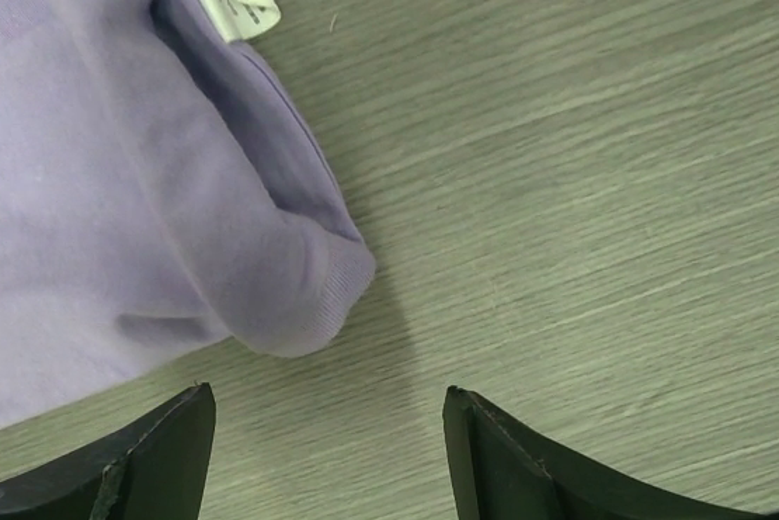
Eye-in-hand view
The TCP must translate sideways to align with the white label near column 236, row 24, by 2.4 centimeters left.
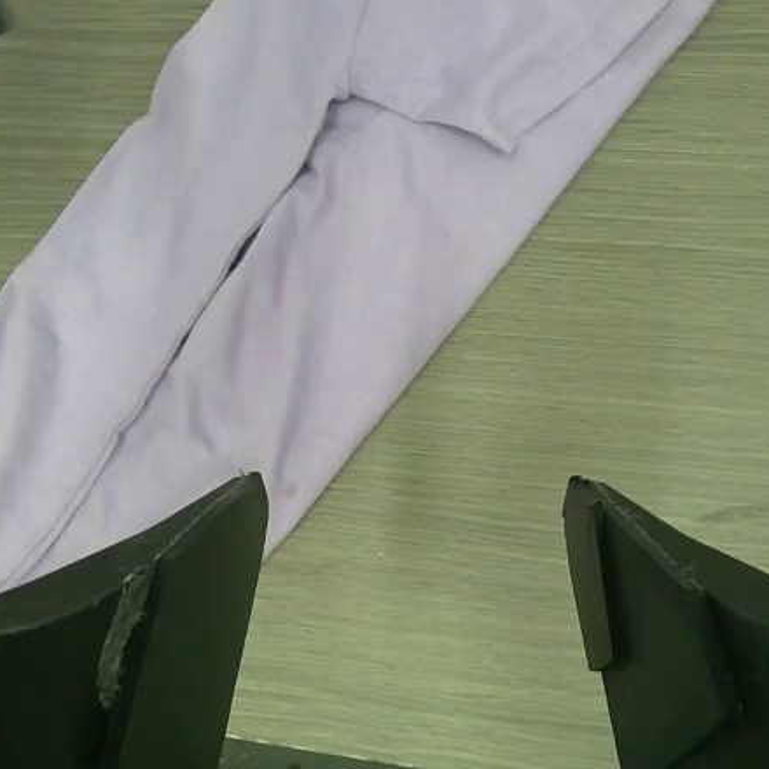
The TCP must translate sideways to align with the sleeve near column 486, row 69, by 3.3 centimeters right.
